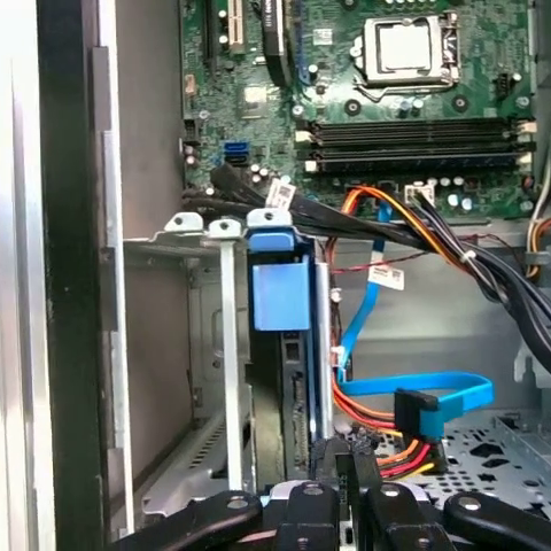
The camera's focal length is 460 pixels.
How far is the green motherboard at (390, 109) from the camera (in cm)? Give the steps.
Physical size ≈ 24.2 cm
Edges: (184, 109), (530, 109)
Apparent size = 530 - 184 = 346 px
Depth = focal length * physical size / apparent size = 460 * 24.2 / 346 = 32.2 cm
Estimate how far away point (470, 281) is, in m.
0.33
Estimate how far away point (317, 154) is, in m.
0.31
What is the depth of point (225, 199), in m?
0.32
